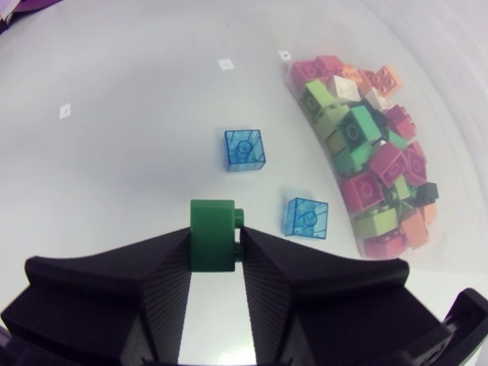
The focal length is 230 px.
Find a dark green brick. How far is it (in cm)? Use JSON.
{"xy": [210, 236], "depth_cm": 9.9}
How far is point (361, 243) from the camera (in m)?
0.186
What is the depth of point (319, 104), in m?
0.198
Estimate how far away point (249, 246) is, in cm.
8.6
